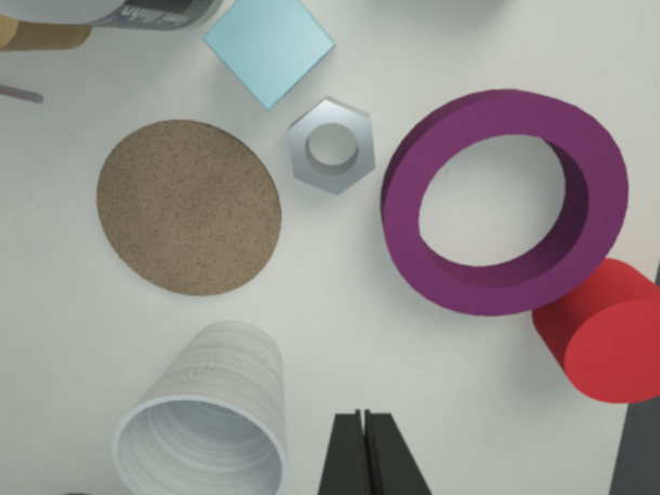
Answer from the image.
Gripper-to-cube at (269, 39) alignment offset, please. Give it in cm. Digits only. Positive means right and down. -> [-3.1, -9.8]
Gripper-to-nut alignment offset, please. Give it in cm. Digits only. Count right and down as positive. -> [-0.7, -4.0]
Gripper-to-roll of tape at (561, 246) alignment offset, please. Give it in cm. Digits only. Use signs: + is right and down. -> [+10.8, -0.5]
